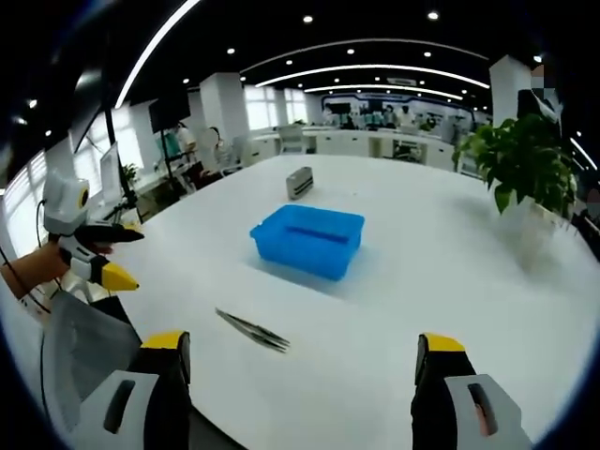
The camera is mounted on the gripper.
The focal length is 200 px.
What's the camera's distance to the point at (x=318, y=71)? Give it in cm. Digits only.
363.2
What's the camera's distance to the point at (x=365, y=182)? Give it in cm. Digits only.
63.1
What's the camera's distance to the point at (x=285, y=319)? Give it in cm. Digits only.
24.1
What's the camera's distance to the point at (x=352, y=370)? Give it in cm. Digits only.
17.4
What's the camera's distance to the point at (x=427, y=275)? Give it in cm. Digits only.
26.9
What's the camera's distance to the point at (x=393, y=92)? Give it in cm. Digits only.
414.8
